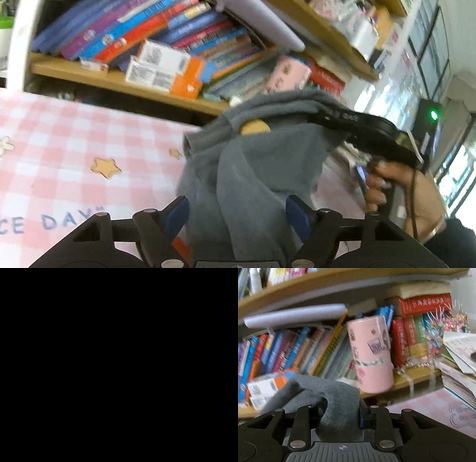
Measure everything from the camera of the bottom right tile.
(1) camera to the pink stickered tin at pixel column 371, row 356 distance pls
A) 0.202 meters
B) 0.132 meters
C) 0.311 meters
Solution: C)
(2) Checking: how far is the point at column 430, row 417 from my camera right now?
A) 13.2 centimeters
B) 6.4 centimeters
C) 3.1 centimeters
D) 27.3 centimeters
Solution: D)
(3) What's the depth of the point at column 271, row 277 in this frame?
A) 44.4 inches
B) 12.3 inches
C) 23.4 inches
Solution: B)
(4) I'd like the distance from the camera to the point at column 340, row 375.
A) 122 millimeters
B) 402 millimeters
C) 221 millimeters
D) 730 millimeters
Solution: B)
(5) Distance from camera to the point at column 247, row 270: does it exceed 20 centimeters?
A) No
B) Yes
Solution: B)
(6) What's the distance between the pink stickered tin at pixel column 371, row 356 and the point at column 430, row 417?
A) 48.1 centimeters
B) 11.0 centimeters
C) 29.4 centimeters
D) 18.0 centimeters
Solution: D)
